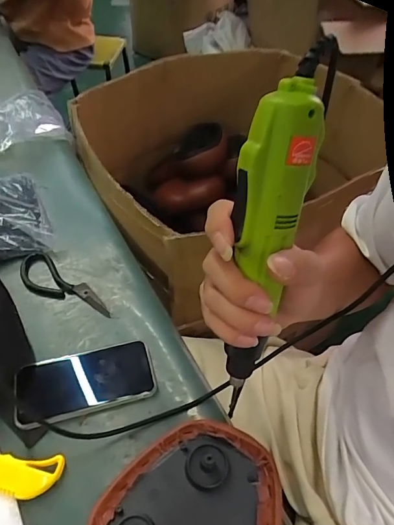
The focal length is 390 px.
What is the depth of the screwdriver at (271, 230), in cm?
28.7
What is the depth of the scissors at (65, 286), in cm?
56.2
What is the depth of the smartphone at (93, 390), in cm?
47.7
